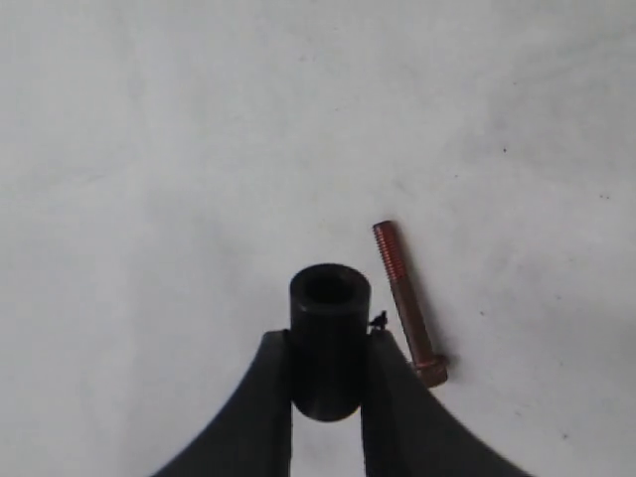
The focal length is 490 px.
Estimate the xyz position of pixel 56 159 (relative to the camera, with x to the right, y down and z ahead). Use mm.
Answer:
(-199, -43, 367)

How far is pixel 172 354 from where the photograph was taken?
32.9 cm

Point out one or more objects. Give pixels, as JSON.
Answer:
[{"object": "black sleeve", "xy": [330, 298]}]

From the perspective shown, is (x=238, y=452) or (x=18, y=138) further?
(x=18, y=138)

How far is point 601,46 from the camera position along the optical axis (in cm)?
16.2

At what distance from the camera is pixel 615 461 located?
183mm

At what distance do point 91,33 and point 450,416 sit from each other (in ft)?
1.061

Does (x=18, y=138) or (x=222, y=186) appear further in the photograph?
(x=18, y=138)

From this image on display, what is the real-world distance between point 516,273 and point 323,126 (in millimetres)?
106

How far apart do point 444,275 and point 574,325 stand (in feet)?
0.167

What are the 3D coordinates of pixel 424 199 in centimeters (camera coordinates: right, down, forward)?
(4.3, -0.8, 20.7)

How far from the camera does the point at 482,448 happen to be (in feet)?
0.242

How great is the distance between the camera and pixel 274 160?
0.817 feet

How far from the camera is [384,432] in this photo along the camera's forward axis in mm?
80

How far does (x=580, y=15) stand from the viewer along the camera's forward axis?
0.537 feet

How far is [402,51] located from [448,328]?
11.8 cm

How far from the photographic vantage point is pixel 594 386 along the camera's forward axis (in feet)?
0.598
